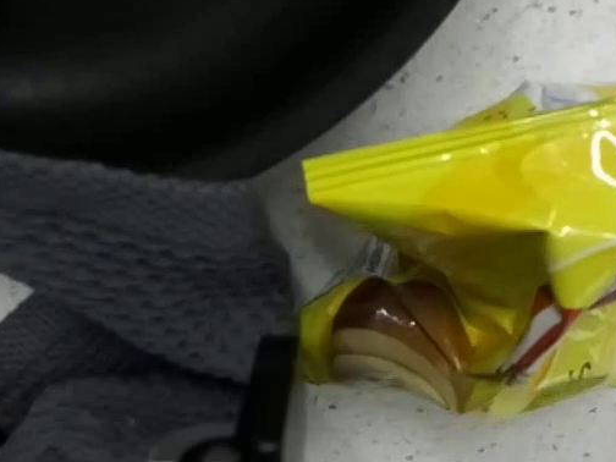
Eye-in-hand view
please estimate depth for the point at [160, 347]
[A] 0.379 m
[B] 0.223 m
[B]

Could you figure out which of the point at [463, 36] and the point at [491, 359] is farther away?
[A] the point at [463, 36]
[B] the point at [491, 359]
[A]

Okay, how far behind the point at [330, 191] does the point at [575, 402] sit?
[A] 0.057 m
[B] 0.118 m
[B]

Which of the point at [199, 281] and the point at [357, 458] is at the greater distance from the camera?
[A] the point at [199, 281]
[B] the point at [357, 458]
[B]

